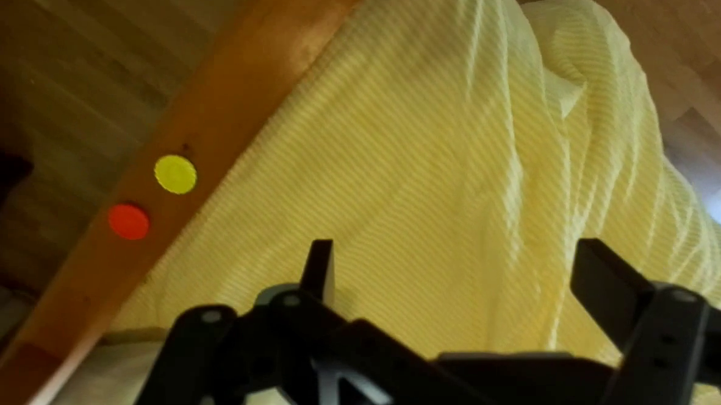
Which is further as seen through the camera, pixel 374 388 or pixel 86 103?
pixel 86 103

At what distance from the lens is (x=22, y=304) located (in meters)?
1.574

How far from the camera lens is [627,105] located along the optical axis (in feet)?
1.605

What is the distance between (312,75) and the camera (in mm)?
441

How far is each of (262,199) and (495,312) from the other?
0.943 feet

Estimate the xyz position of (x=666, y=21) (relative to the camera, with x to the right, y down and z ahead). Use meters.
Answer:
(0.878, -0.521, 1.258)

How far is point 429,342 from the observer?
1.907 ft

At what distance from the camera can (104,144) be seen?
1.338 meters

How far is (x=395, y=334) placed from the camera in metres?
0.581

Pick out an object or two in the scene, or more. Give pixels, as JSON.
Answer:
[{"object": "orange ring", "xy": [129, 220]}, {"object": "yellow ring", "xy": [176, 175]}]

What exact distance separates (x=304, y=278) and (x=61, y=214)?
5.323ft

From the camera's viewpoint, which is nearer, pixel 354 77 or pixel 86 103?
pixel 354 77

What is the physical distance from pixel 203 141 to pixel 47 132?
1258 mm

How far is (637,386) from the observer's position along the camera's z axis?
7.6cm

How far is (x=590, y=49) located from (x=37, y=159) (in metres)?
1.508

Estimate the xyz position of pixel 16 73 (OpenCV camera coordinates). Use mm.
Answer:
(-947, -357, 1263)

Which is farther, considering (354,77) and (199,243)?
(199,243)

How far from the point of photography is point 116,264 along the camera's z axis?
0.419 meters
